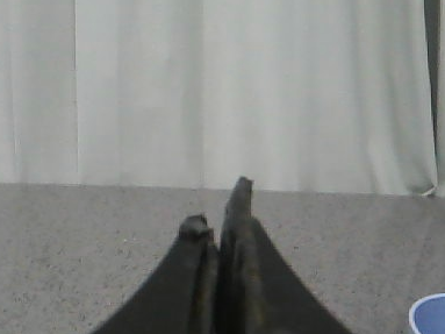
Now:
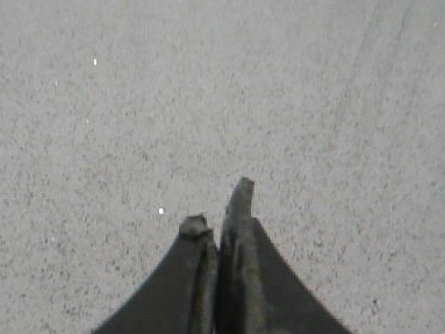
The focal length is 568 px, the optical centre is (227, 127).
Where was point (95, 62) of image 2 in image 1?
hidden
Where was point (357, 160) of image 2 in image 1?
out of view
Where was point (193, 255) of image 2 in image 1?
on the gripper
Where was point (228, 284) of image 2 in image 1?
on the gripper
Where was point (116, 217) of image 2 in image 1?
out of view
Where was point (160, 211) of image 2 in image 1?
out of view
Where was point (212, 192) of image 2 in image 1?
out of view
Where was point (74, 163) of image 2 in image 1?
out of view
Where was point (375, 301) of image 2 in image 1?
out of view
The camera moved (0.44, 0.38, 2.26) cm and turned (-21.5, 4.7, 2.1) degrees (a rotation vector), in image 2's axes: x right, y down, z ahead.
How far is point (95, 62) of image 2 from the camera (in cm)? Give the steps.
In image 1: hidden, so can't triangulate
Estimated depth ≈ 56.3 cm
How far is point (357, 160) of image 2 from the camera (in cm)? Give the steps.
In image 1: out of view, so can't triangulate
Estimated depth ≈ 44.4 cm
